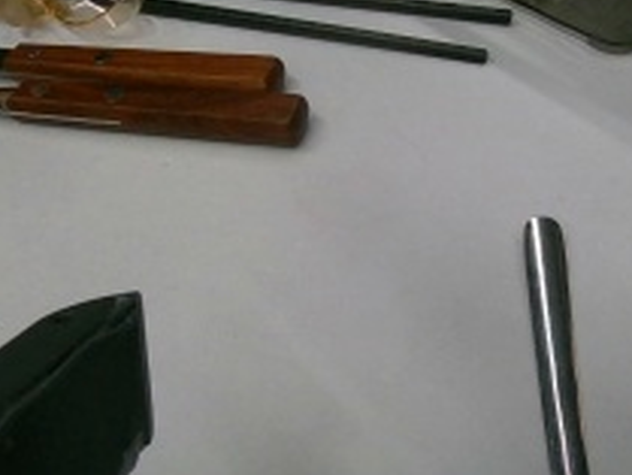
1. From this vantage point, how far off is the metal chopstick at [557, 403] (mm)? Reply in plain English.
The distance from the camera to the metal chopstick at [557, 403] is 134 millimetres.
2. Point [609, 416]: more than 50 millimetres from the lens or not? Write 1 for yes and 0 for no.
1
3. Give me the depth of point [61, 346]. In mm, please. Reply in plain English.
Point [61, 346] is at a depth of 70 millimetres.
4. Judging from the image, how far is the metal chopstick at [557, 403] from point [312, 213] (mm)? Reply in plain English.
A string stretched from the metal chopstick at [557, 403] to point [312, 213] would measure 81 millimetres.
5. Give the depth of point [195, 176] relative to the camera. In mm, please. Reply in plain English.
Point [195, 176] is at a depth of 198 millimetres.
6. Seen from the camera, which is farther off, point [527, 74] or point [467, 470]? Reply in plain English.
Of point [527, 74] and point [467, 470], the camera is farther from point [527, 74].
